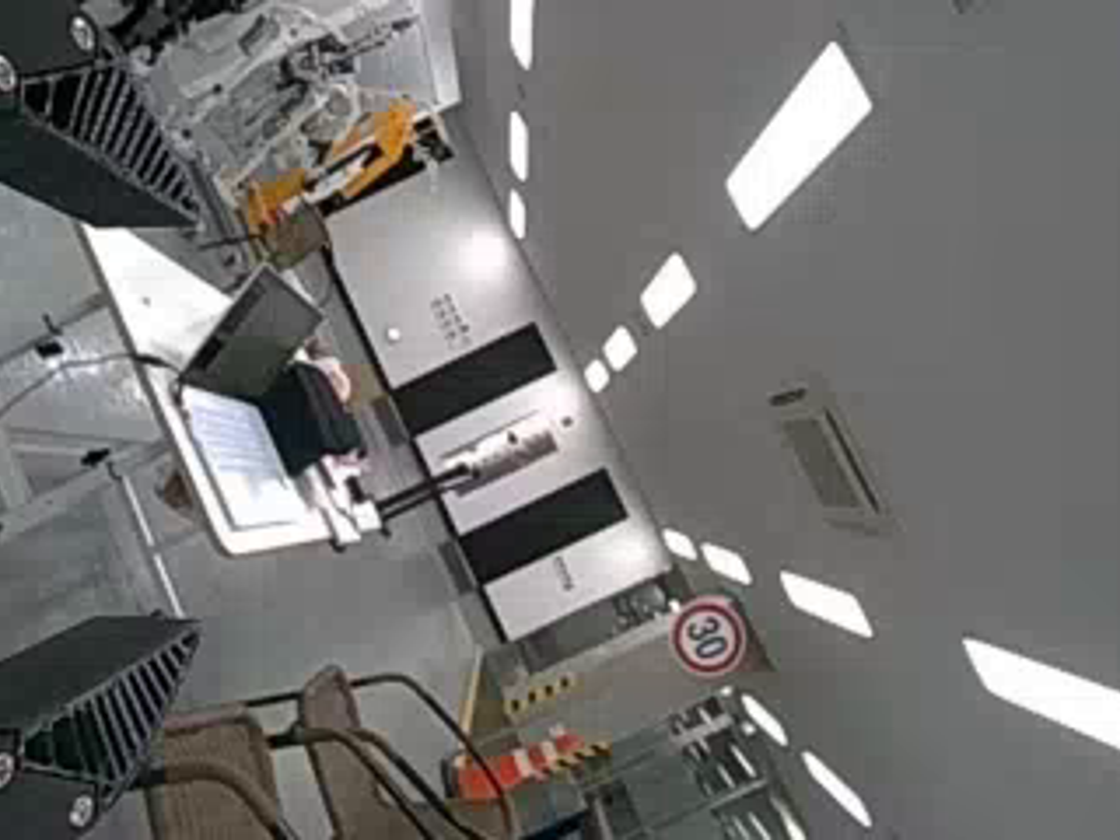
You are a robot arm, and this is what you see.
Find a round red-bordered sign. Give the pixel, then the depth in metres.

(708, 635), 4.70 metres

